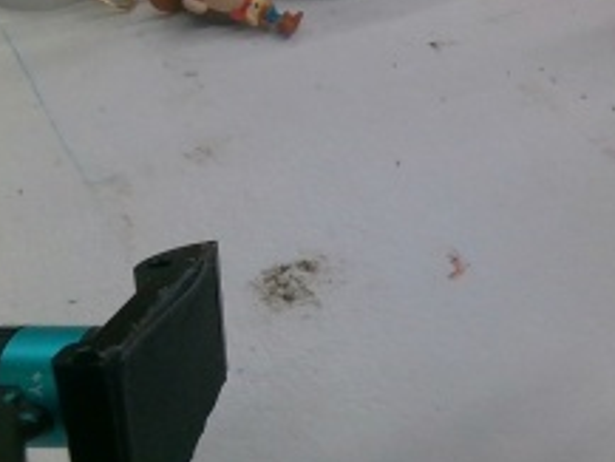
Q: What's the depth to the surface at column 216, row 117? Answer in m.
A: Looks like 0.261 m.
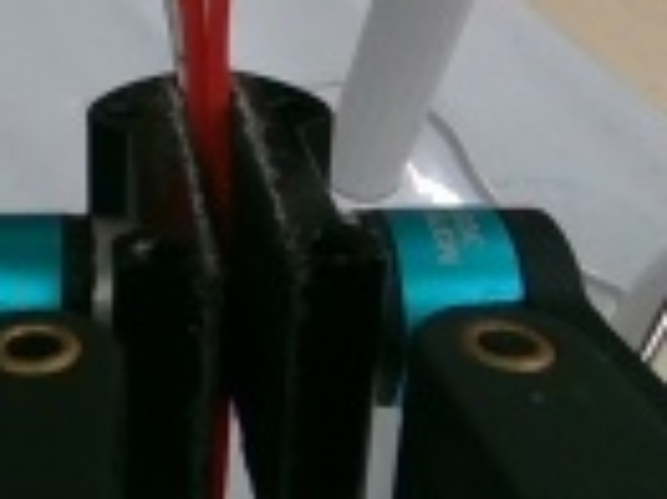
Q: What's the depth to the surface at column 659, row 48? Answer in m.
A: Looks like 0.373 m.
